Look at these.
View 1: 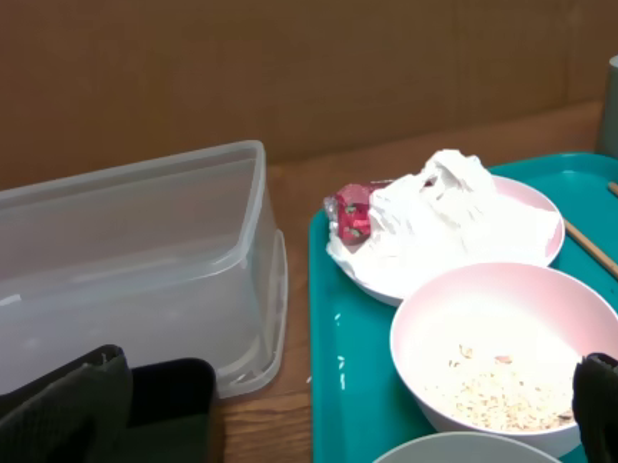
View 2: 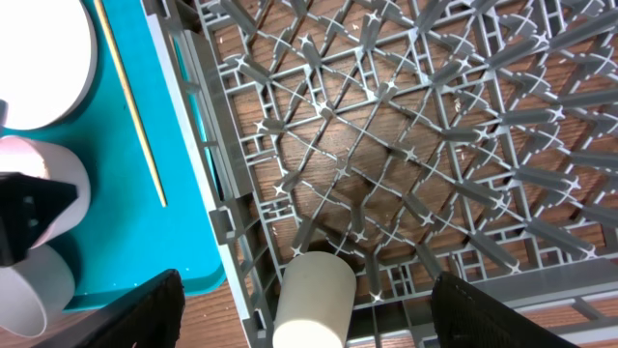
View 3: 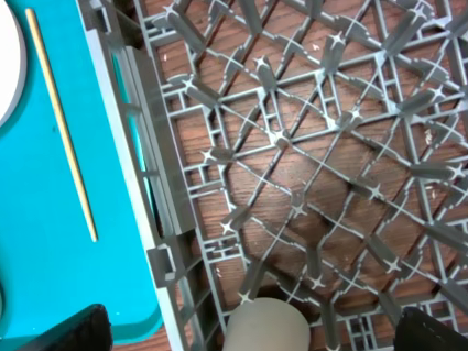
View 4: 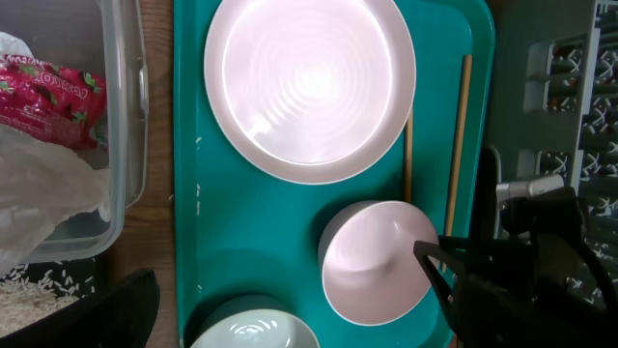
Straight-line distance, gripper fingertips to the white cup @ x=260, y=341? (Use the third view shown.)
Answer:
Measured at the fingertips, my distance to the white cup @ x=260, y=341 is 19.3 cm.
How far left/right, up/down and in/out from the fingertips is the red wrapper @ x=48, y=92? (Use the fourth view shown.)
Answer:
Along the gripper's own axes, the red wrapper @ x=48, y=92 is offset from the fingertips by 16.3 cm to the left, 3.3 cm up and 12.6 cm forward.
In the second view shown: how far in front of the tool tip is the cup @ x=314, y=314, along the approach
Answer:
The fingertips would draw level with the cup @ x=314, y=314 after a forward move of 10.7 cm.
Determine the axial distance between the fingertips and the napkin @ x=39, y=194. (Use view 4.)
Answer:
The approach-axis offset between the TCP and the napkin @ x=39, y=194 is 6.3 cm.
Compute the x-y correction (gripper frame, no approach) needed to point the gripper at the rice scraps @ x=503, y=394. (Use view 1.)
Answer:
Getting the TCP in line with the rice scraps @ x=503, y=394 takes 8.1 cm to the right and 12.8 cm down.
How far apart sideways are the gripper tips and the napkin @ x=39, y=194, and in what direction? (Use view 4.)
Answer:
The sideways correction needed to align the end effector with the napkin @ x=39, y=194 is 13.4 cm to the left.
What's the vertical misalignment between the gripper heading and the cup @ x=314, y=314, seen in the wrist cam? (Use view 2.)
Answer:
Relative to where the jaws point in the wrist view, the cup @ x=314, y=314 is 13.4 cm down.
